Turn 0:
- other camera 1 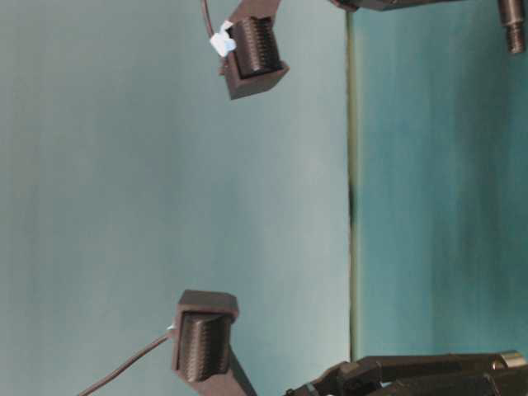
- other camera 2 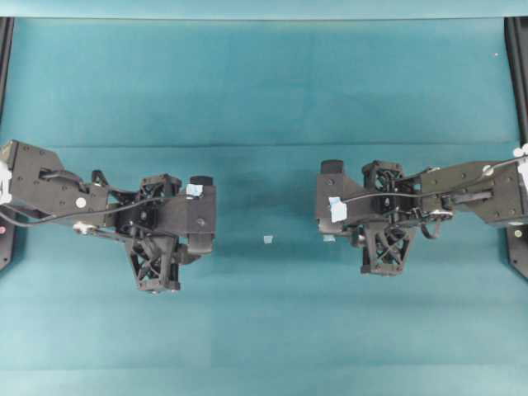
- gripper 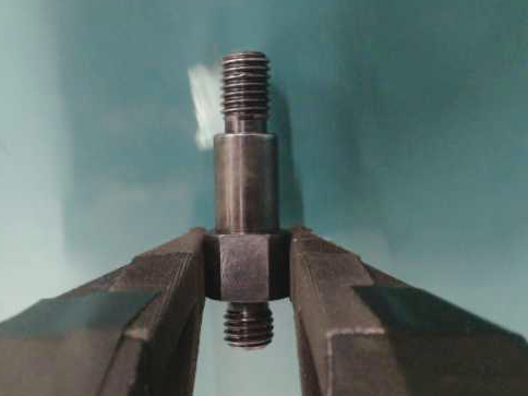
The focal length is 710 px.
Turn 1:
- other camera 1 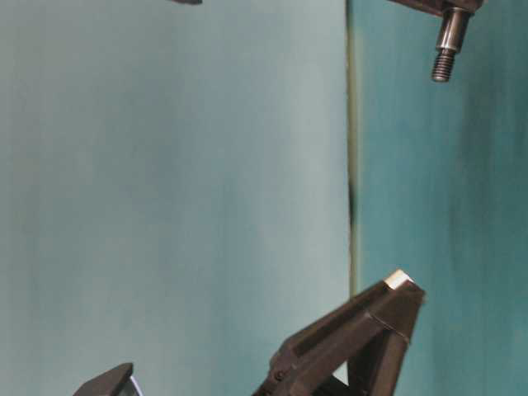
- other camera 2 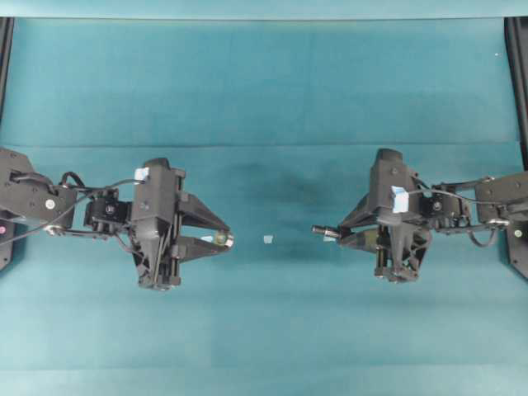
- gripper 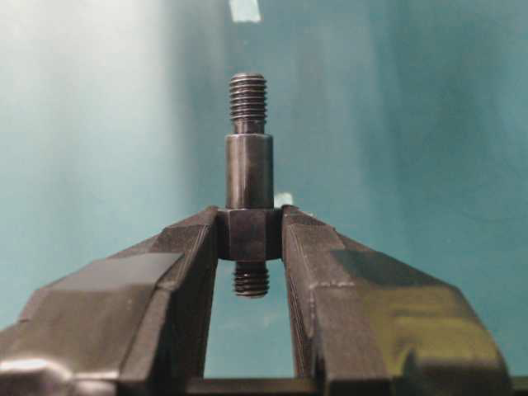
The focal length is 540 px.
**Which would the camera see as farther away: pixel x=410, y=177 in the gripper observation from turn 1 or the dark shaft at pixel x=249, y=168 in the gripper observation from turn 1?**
pixel x=410, y=177 in the gripper observation from turn 1

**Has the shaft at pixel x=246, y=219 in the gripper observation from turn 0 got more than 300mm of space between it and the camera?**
no

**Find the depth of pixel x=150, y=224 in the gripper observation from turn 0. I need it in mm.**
177mm

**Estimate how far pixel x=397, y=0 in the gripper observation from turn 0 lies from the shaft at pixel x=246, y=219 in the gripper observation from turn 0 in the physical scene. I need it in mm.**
62mm

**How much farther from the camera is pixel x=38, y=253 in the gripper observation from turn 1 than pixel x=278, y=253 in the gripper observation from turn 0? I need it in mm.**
90mm

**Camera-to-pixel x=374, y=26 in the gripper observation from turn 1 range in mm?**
241mm

